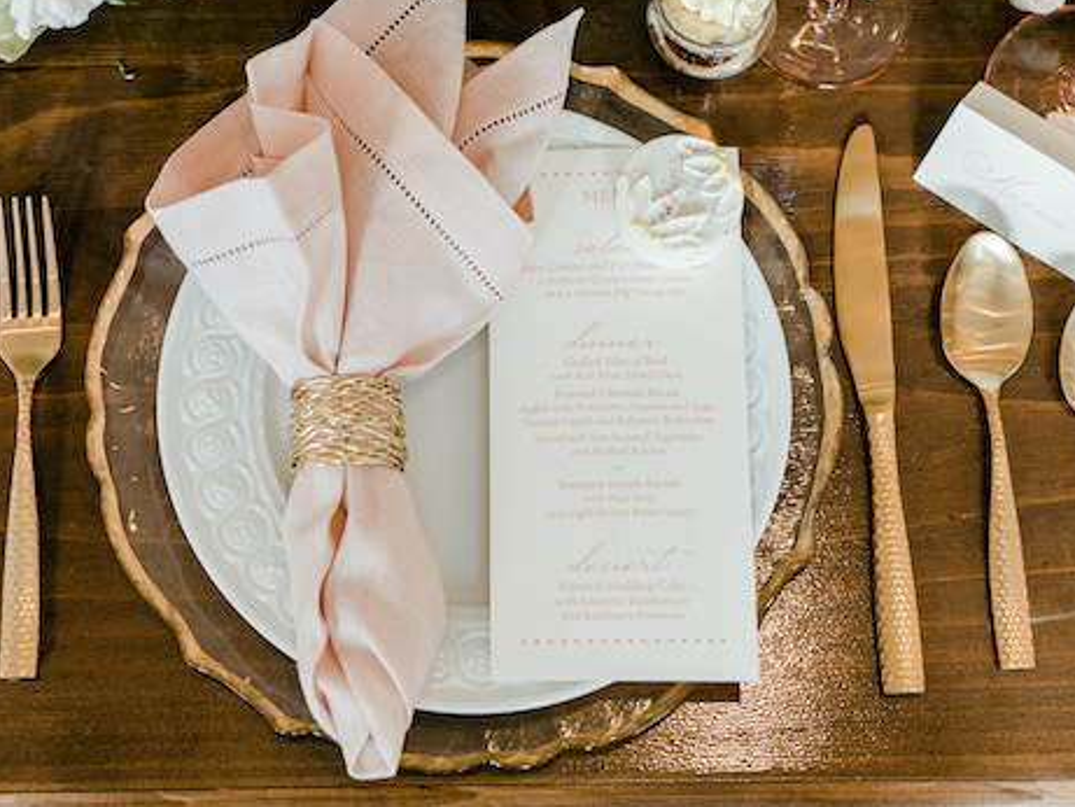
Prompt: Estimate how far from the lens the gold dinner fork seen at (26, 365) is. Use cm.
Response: 63.6

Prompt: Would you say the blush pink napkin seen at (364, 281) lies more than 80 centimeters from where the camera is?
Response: No.

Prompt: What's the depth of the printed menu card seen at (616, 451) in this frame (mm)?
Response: 621

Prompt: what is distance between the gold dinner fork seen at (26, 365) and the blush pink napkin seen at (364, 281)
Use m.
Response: 0.159

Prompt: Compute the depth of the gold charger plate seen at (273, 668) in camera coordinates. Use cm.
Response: 60.3

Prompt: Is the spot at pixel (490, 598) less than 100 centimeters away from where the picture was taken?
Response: Yes.

